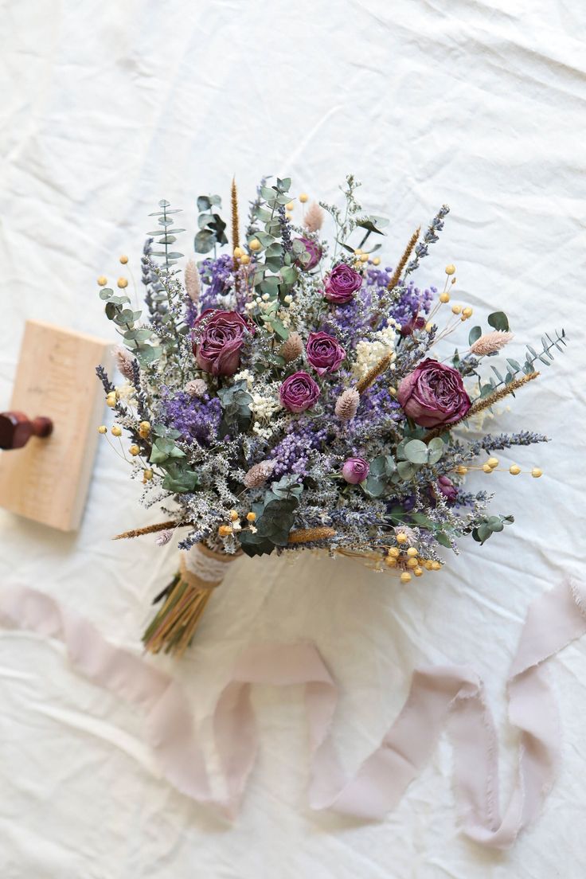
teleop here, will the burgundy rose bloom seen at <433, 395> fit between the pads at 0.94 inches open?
No.

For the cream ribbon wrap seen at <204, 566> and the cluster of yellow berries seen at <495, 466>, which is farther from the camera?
I'd go with the cream ribbon wrap.

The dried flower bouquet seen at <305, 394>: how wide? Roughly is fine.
Around 12 inches across.

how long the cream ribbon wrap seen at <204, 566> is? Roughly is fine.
I'd guess 2 inches.

